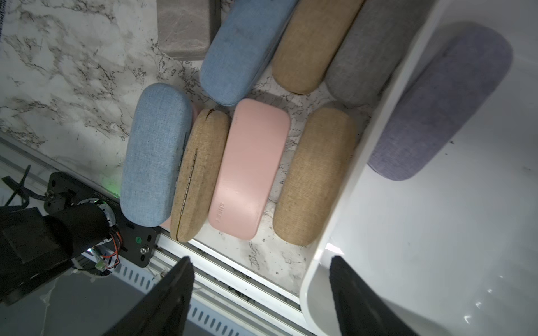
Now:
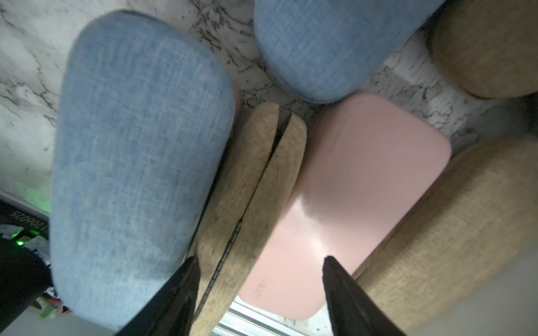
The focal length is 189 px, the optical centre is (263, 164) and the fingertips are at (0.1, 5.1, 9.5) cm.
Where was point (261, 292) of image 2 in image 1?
[221, 215]
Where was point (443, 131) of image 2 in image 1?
[303, 114]
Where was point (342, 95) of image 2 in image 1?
[236, 101]
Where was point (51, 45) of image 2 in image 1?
[128, 104]
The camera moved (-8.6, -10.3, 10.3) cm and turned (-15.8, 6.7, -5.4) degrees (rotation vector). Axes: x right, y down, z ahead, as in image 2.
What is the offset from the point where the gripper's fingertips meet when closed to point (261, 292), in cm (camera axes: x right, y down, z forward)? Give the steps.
In image 1: (221, 215)
Lens distortion: small
Corrected for the turn = (221, 215) rotated by (15.8, -6.7, 5.4) degrees = (197, 157)
Parallax in y = 157 - 292 = -135 px
Pixels from centre = 157 - 164 = -7 px
Depth = (focal length * move down - pixels from centre * move ahead) / parallax = (189 * (-10.3) - (-7) * 10.3) / (-135) = (-1946.7 - (-72.1)) / (-135) = -1874.6 / (-135) = 13.9 cm
Right of the camera ~ -0.1 cm
Down from the camera ~ 8.8 cm
From the fingertips = (right, down, depth) - fingertips = (-0.1, 8.8, 13.9) - (0.1, 5.1, 9.5) = (-0.2, 3.7, 4.4) cm
Between the fingers? no
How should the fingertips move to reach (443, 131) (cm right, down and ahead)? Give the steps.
In image 1: (303, 114)
Lens distortion: small
Corrected for the turn = (303, 114) rotated by (15.8, -6.7, 5.4) degrees = (291, 58)
Parallax in x = 291 - 443 = -152 px
Pixels from centre = 291 - 263 = 28 px
Depth = (focal length * move right - pixels from centre * move ahead) / parallax = (189 * (-8.6) - 28 * 10.3) / (-152) = (-1625.4 - 288.4) / (-152) = -1913.8 / (-152) = 12.6 cm
Right of the camera = (x - centre x) * depth / focal length = (443 - 263) * 12.6 / 189 = 12.0 cm
Down from the camera = (y - centre y) * depth / focal length = (131 - 164) * 12.6 / 189 = -2.2 cm
From the fingertips = (right, down, depth) - fingertips = (12.0, -2.2, 12.6) - (0.1, 5.1, 9.5) = (11.9, -7.3, 3.1) cm
Between the fingers? no
